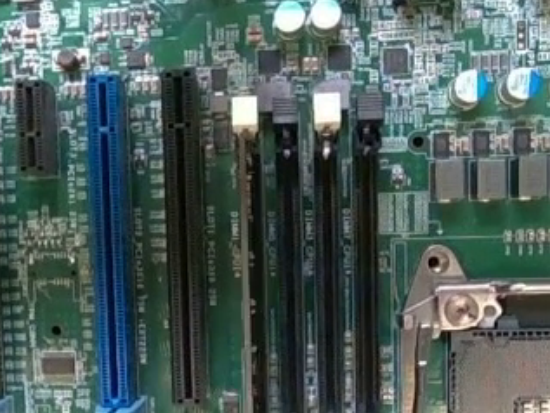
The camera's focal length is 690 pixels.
[INFO] lens-to-point at (183,44) distance: 193 millimeters.
[INFO] the point at (425,242) z-depth: 190 millimeters.
[INFO] camera range to the point at (23,160): 183 millimeters.
[INFO] the point at (526,384) camera distance: 186 millimeters.
[INFO] the point at (309,11) depth (from camera): 192 millimeters.
[INFO] the point at (143,221) z-depth: 192 millimeters.
[INFO] the point at (169,210) depth value: 187 millimeters.
